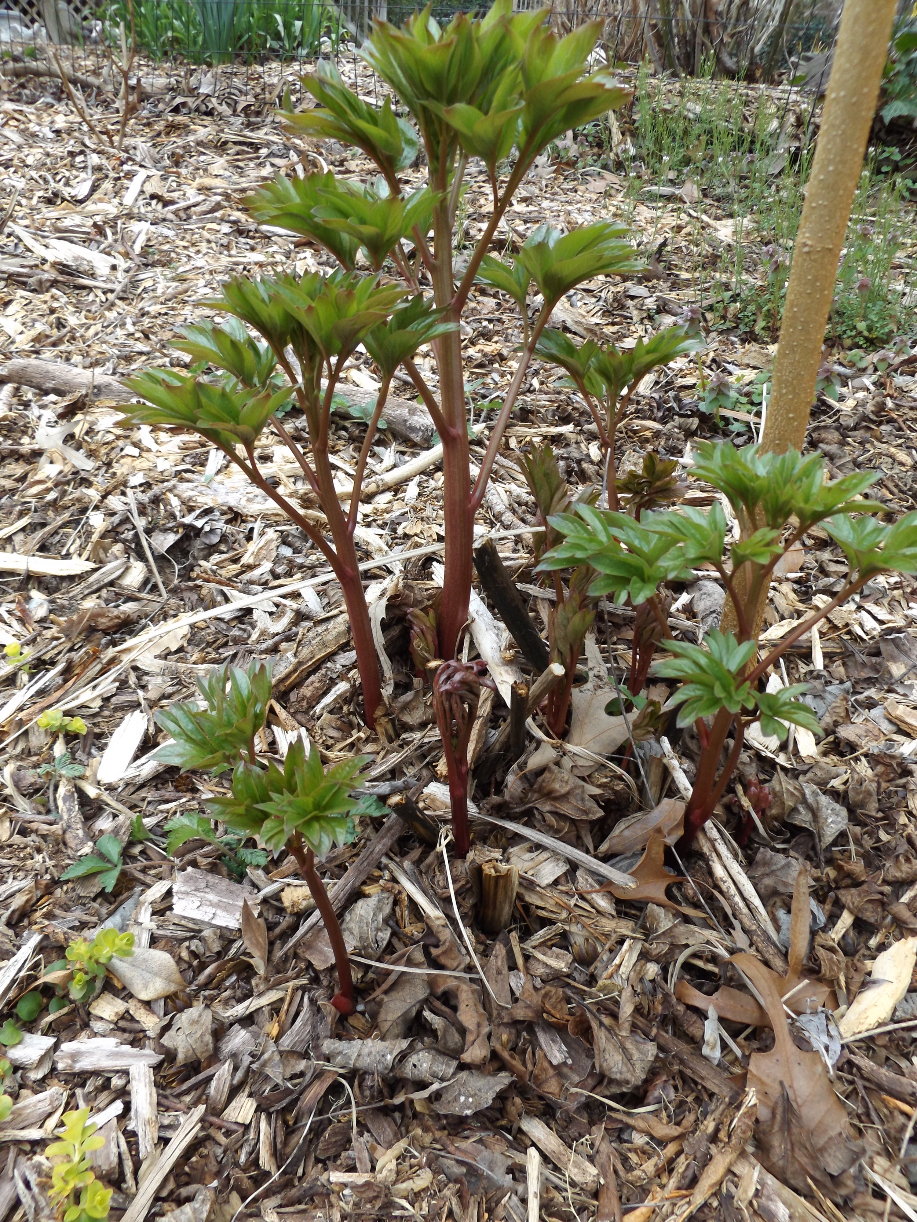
Which is of larger size, the green leafy sprout near (264, 789) or the reddish new growth near (457, 734)? The green leafy sprout.
Depth-wise, which is further back, the green leafy sprout near (264, 789) or the reddish new growth near (457, 734)? The reddish new growth.
Estimate the real-world distance between the dried oak leaf near (799, 1093) and the green leafy sprout near (264, 789). 11.8 inches.
To grasp the green leafy sprout near (264, 789), what opening width is needed? 3.9 inches.
distance camera the dried oak leaf near (799, 1093) 19.5 inches.
